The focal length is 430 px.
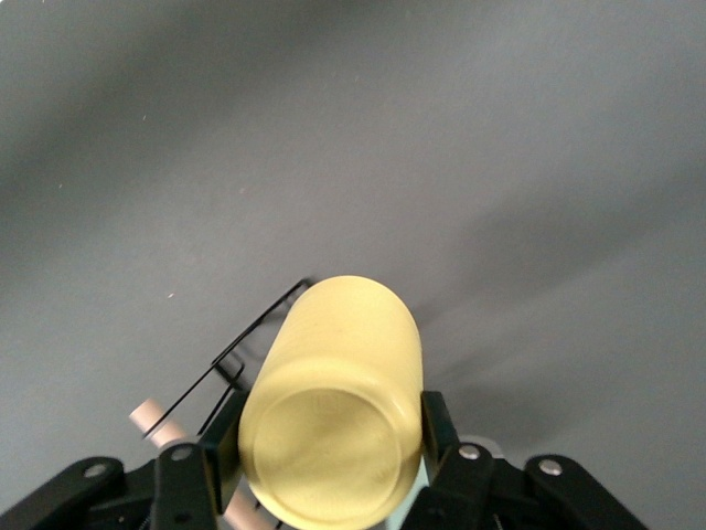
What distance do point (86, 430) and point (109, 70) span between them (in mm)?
376

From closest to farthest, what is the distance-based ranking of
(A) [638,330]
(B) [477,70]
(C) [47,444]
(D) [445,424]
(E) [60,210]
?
(D) [445,424] → (B) [477,70] → (A) [638,330] → (E) [60,210] → (C) [47,444]

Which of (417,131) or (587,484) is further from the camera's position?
(417,131)

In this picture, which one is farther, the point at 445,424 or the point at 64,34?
the point at 64,34

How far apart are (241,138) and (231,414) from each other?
0.962 feet

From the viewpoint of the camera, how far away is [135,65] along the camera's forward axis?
1.231ft

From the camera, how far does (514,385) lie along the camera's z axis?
1.299ft

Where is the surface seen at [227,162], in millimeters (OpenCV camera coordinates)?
(-115, -94, 384)

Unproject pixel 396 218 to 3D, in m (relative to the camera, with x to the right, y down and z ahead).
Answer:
(0.036, -0.043, 0.376)

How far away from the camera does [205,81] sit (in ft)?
1.216

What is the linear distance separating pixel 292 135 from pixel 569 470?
33.3 cm

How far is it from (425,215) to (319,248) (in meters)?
0.100

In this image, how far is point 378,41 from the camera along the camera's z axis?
13.64 inches

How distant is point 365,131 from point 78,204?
28.7 cm

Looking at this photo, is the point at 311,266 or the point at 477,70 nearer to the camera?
the point at 477,70

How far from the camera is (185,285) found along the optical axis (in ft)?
1.362

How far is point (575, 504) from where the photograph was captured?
9.2 centimetres

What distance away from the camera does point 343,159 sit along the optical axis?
37.1 centimetres

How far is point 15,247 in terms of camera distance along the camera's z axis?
1.411 ft

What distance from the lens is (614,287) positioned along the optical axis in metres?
0.365

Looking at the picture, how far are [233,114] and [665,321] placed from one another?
418 mm

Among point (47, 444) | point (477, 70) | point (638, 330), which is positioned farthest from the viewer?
point (47, 444)

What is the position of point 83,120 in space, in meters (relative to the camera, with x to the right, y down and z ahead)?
(-0.253, -0.135, 0.392)
